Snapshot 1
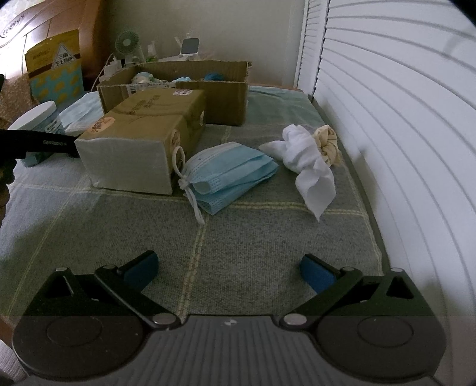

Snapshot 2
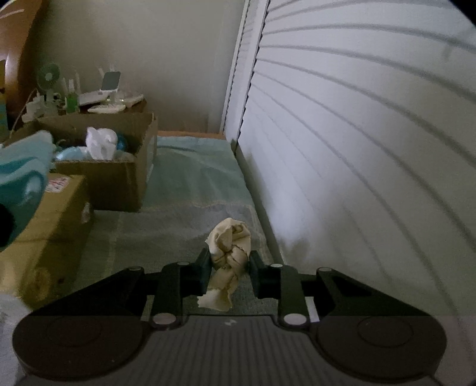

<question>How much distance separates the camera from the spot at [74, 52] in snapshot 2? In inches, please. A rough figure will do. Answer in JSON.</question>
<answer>{"estimate_in": 23}</answer>
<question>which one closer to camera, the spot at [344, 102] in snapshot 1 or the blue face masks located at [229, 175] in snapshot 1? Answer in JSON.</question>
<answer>{"estimate": "blue face masks located at [229, 175] in snapshot 1"}</answer>
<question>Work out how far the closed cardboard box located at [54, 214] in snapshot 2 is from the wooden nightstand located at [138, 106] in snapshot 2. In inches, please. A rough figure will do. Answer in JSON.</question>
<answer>{"estimate_in": 28}</answer>
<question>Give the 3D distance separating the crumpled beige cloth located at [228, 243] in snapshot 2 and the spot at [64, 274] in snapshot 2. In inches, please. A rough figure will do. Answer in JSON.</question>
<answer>{"estimate_in": 5}</answer>
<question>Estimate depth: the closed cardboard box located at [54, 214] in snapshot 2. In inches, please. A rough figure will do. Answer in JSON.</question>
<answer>{"estimate_in": 5}</answer>
